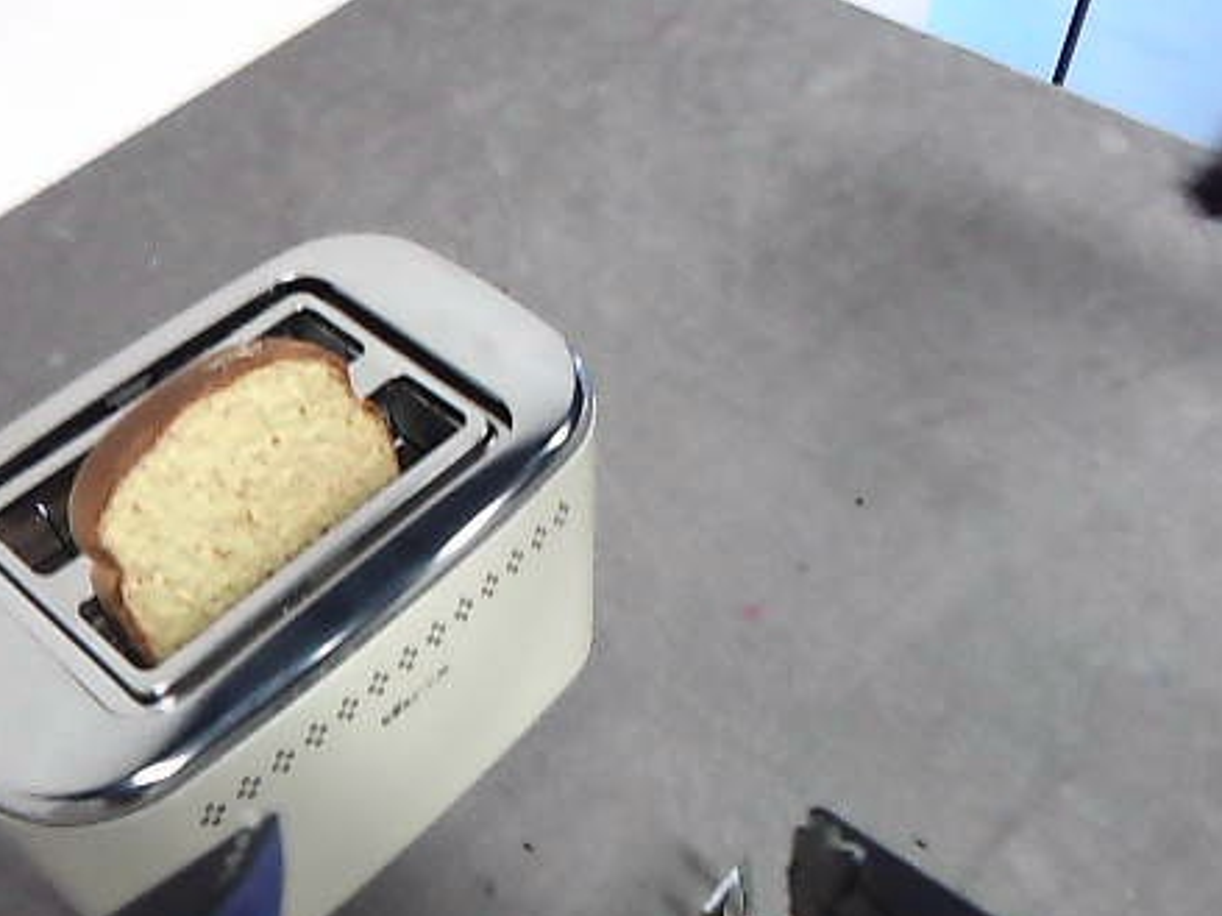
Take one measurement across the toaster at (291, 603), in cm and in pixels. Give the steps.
True size ≈ 21.4 cm
Edges: (92, 370), (456, 795)
Apparent size = √((456 - 92)² + (795 - 370)²) = 560 px
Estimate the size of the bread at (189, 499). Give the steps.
True size ≈ 10.0 cm
Edges: (93, 577), (346, 376)
Apparent size = √((346 - 93)² + (577 - 376)²) = 323 px
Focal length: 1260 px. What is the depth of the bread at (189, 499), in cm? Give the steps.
Depth = focal length × true size / apparent size = 1260 × 10.0 / 323 = 39.0 cm
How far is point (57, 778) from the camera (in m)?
0.362
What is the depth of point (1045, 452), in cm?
65.4
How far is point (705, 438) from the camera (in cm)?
67.1
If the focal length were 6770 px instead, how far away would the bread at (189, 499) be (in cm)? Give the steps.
Depth = focal length × true size / apparent size = 6770 × 10.0 / 323 = 209.6 cm
